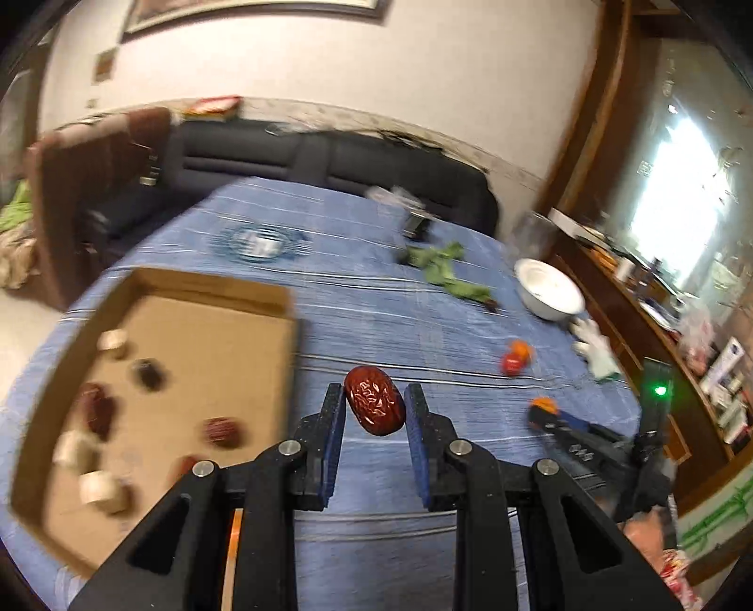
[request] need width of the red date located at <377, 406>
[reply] ~2.0 cm
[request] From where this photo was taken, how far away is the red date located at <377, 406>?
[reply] ~11.2 cm
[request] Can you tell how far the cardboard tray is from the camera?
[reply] ~25.5 cm
